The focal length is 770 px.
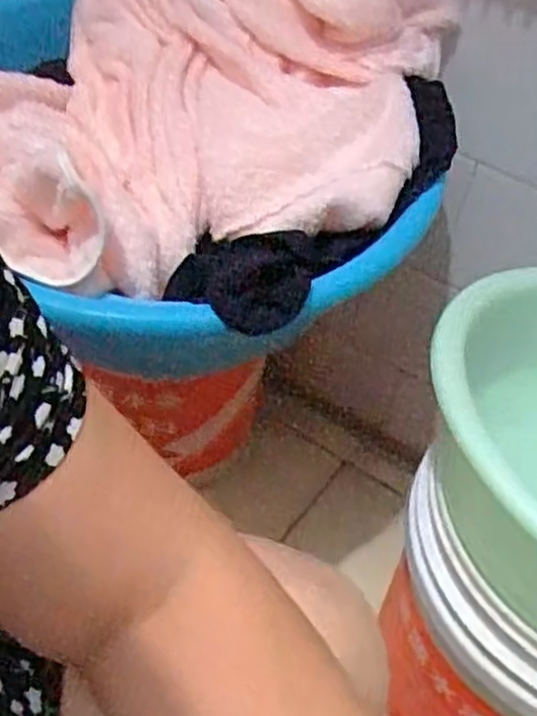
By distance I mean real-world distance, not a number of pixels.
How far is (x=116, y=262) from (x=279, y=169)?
0.154 meters

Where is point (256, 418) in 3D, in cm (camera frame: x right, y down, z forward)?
(-1.8, 8.6, 109.2)

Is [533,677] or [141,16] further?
[141,16]

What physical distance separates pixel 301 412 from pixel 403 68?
0.517m

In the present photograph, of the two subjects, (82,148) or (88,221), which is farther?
(82,148)

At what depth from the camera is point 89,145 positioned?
0.581m

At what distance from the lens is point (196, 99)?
0.663 meters

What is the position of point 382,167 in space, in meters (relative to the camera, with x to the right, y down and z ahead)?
(0.084, -0.142, 0.574)

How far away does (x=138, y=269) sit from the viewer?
557mm

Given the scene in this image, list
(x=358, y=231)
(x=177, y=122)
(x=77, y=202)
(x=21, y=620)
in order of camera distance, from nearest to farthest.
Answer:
1. (x=21, y=620)
2. (x=77, y=202)
3. (x=358, y=231)
4. (x=177, y=122)

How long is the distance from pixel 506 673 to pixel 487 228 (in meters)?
0.441

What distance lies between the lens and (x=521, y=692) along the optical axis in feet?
1.829

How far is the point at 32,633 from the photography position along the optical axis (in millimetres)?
303

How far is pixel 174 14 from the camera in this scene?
0.677m

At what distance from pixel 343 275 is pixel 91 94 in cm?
29.6

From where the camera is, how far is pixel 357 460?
1059 mm

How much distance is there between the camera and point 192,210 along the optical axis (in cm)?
61.9

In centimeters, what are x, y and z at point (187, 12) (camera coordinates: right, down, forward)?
(-7.2, -30.7, 67.7)

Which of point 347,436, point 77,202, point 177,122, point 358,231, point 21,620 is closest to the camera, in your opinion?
point 21,620

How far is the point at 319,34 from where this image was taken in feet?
2.236

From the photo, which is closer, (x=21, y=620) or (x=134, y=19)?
(x=21, y=620)

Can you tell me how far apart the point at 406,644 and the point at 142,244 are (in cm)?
41.9

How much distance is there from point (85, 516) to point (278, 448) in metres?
0.817
